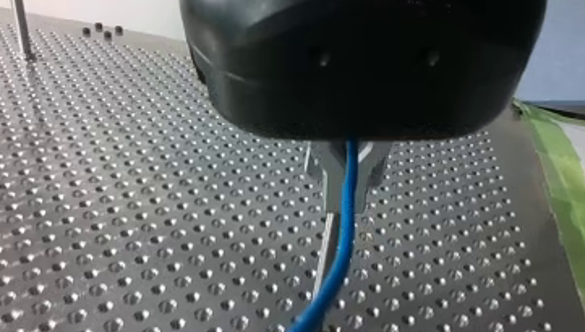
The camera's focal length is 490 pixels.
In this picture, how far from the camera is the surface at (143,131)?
44.0 centimetres
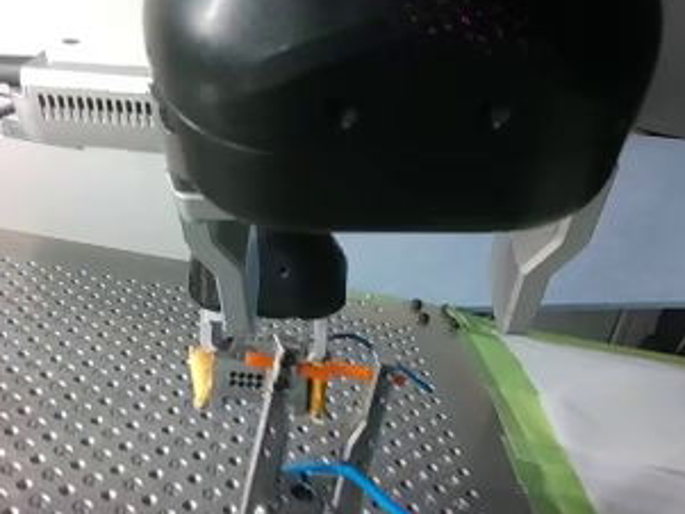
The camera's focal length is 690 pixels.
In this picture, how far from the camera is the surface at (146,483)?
35.1 centimetres
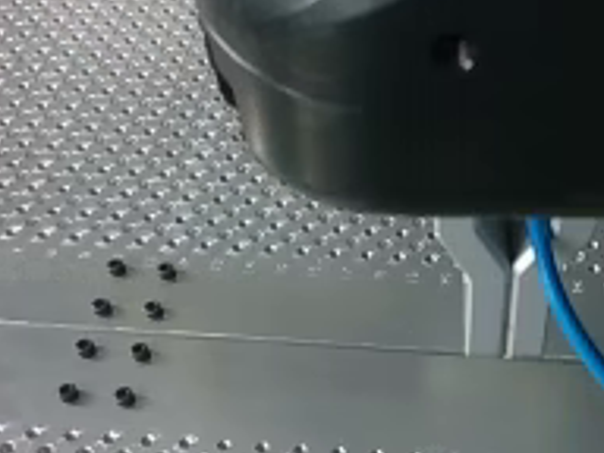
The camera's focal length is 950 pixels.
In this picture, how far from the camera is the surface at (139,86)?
71.9 centimetres
